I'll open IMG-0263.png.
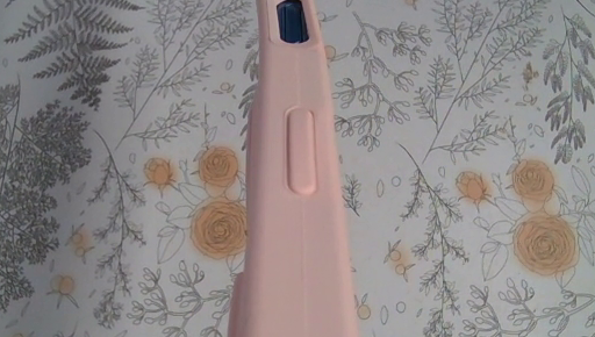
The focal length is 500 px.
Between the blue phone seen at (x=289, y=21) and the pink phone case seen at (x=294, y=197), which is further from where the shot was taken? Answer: blue phone
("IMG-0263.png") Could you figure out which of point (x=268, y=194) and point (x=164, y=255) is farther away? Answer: point (x=164, y=255)
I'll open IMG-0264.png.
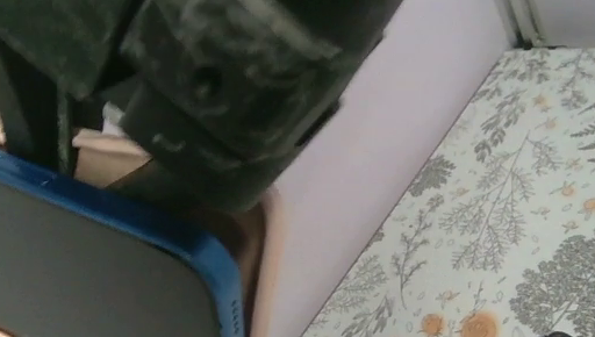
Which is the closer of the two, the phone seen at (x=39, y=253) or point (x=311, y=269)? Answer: phone seen at (x=39, y=253)
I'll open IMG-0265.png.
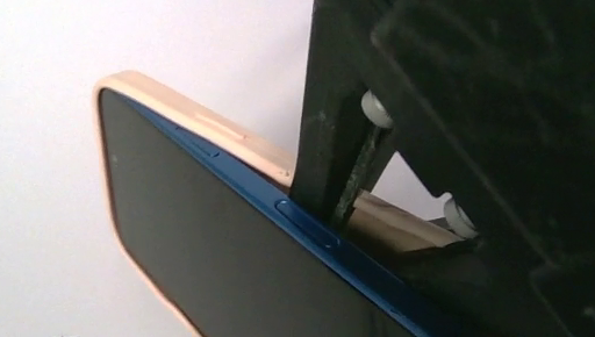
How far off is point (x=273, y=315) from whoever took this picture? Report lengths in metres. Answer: 0.125
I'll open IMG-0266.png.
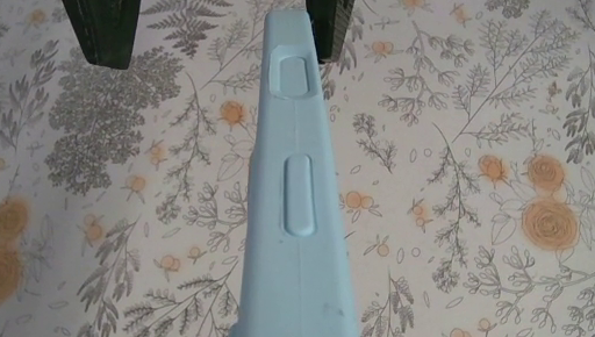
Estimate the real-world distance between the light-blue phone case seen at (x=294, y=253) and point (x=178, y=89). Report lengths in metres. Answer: 0.366
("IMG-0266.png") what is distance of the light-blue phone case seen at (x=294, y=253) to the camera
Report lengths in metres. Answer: 0.064
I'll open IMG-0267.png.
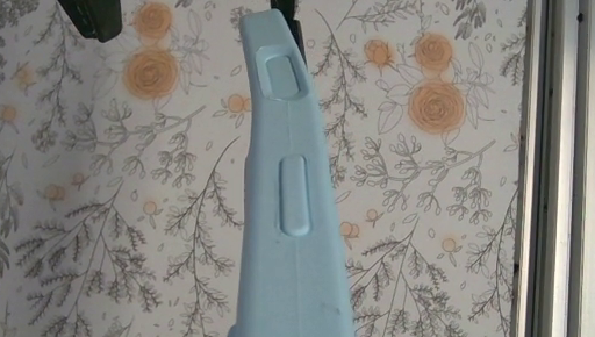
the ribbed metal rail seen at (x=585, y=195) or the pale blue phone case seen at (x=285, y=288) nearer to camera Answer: pale blue phone case
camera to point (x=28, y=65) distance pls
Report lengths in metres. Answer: 0.355
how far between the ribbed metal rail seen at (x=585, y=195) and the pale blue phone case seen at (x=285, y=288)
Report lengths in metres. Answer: 0.349
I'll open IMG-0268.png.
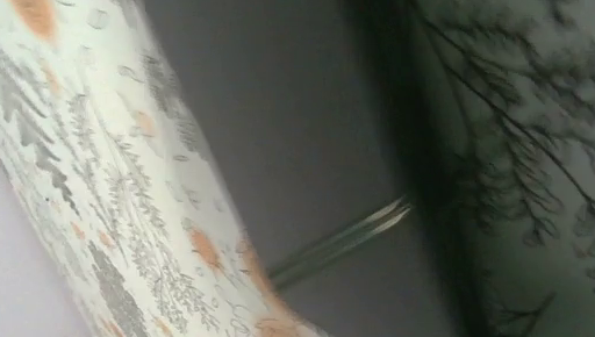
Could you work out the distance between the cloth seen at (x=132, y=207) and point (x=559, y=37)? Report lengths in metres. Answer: 0.190
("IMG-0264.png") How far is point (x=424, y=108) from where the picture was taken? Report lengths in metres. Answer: 0.554
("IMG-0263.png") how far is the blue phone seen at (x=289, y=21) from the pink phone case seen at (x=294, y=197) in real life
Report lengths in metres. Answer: 0.049
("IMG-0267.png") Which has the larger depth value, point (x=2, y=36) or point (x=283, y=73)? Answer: point (x=2, y=36)
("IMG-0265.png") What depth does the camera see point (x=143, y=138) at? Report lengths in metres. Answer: 0.145
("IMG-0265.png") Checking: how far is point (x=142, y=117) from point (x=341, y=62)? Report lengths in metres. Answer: 0.080
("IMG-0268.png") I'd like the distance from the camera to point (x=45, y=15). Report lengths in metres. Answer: 0.178
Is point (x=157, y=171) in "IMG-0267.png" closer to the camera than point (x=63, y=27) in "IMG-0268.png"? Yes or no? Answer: no
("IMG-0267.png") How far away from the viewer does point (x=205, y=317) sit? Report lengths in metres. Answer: 0.327
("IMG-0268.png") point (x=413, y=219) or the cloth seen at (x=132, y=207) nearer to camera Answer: point (x=413, y=219)
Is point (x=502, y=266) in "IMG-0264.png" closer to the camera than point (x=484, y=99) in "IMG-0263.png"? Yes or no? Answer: no
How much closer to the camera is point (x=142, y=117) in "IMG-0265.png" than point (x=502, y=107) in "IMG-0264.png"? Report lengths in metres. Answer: 0.414
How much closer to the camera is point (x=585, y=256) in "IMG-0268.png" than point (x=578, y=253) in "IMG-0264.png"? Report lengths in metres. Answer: 0.322
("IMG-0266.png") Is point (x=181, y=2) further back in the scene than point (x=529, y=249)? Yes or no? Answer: yes
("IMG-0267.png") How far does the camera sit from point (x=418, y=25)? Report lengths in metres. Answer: 0.369
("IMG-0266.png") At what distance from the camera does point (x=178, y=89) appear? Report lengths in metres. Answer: 0.409
